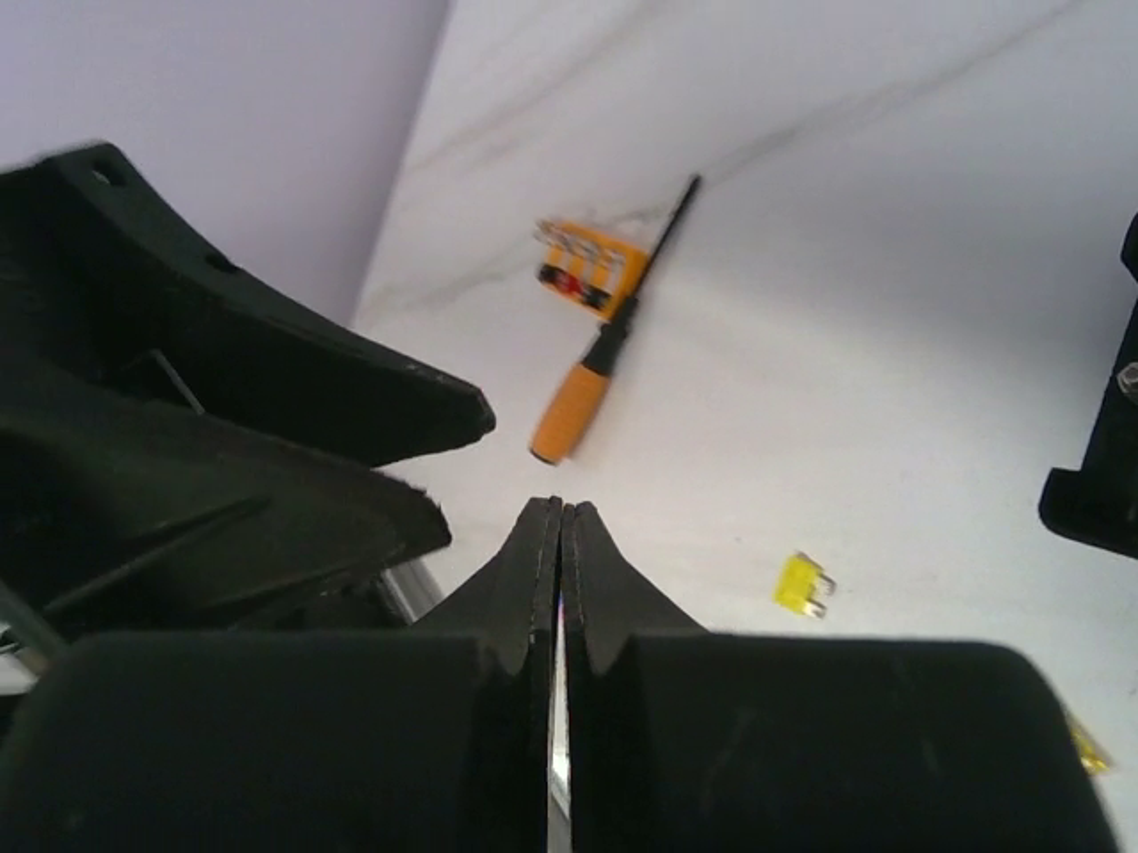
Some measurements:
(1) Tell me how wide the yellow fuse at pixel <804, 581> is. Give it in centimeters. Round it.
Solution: approx. 2 centimeters
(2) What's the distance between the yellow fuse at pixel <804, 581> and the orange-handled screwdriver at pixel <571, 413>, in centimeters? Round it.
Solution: approx. 15 centimeters
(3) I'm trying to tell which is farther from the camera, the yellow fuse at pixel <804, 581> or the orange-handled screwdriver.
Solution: the orange-handled screwdriver
